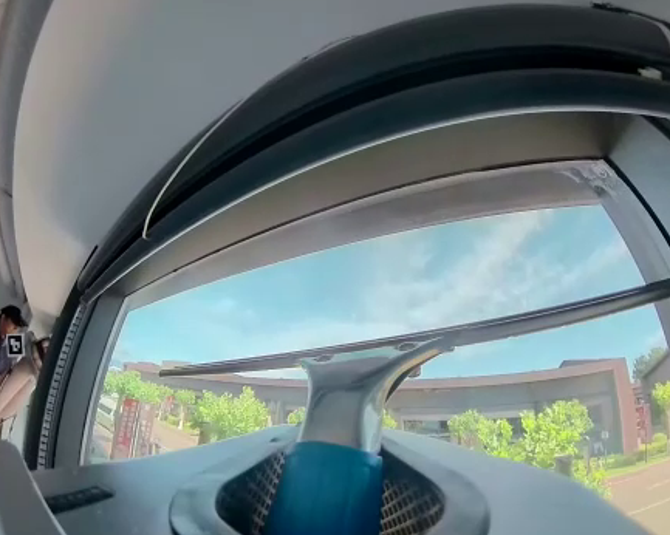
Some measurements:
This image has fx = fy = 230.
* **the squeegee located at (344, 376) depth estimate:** 92 millimeters
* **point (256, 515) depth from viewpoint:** 49 millimeters
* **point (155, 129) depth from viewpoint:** 217 millimeters
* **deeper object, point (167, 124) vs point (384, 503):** point (167, 124)
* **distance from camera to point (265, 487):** 56 millimeters
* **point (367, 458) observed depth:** 64 millimeters
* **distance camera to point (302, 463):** 61 millimeters
